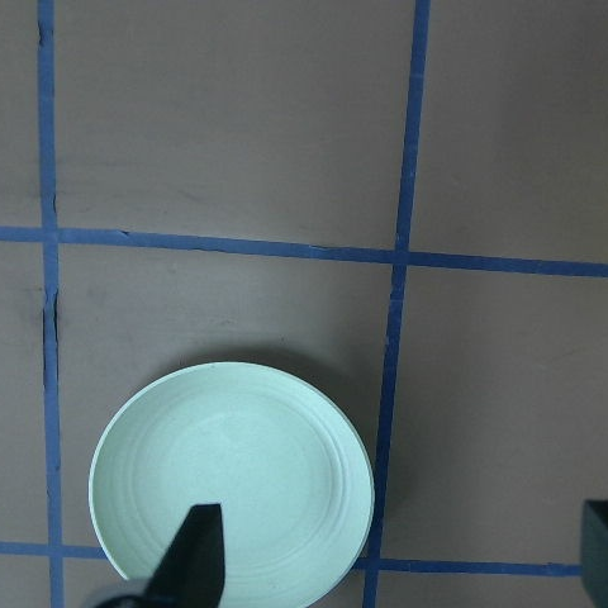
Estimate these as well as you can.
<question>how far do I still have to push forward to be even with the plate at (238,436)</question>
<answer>Approx. 26.4 centimetres.</answer>
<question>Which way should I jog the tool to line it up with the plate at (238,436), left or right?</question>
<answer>Left, that's it.</answer>
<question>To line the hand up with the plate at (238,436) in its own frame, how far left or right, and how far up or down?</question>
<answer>Go 9.6 centimetres left and 6.6 centimetres down.</answer>
